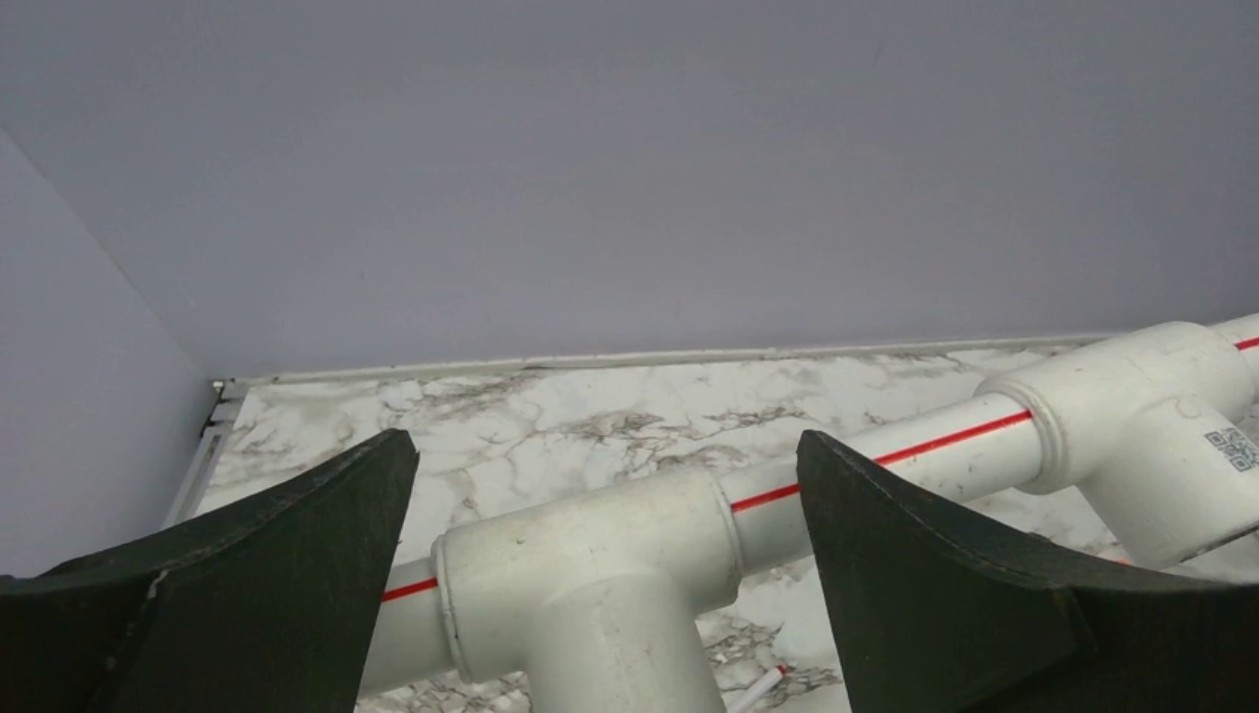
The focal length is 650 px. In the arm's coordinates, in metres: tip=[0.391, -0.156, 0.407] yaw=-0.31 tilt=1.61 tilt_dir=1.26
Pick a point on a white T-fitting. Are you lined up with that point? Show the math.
White T-fitting: pixel (1139, 400)
Spot straight below the gripper: below the image
Gap right in the image ≈ 0.134 m
Gap up in the image ≈ 0.014 m
Image right, in the arm's axes = (cos(yaw), sin(yaw)) = (cos(-0.31), sin(-0.31)) = (0.952, -0.305)
Image up, in the arm's axes = (-sin(yaw), cos(yaw)) = (0.305, 0.952)
Move = gap right · image right + gap up · image up = 0.134 · (0.952, -0.305) + 0.014 · (0.305, 0.952) = (0.132, -0.028) m
New position = tip + move = (0.391, -0.156) + (0.132, -0.028) = (0.523, -0.184) m
Length of the move = √(0.132² + (-0.028)²) = 0.135 m
Lined up (within 0.02 m)? 0.135 ≥ 0.02, so no
